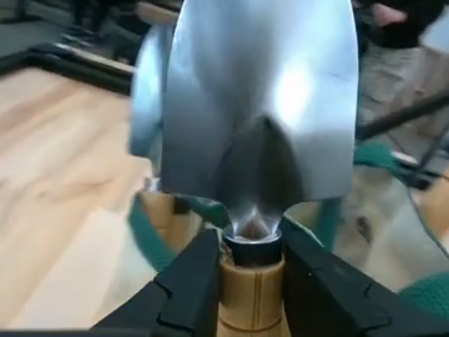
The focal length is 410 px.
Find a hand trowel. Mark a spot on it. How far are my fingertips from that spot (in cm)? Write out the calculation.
Where the fingertips would meet: at (252, 252), depth ≈ 11.0 cm
Hand trowel: at (258, 90), depth ≈ 9.4 cm
Forward = object depth − fingertip depth = 9.4 − 11.0 = -1.6 cm
Right of the fingertips ≈ 0.0 cm
Down from the fingertips ≈ -4.0 cm
Total distance = √(forward² + right² + down²) = √((-1.6)² + 0.0² + (-4.0)²) = 4.3 cm
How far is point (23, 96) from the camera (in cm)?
54.9
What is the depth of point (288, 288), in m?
0.092
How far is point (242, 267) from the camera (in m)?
0.096
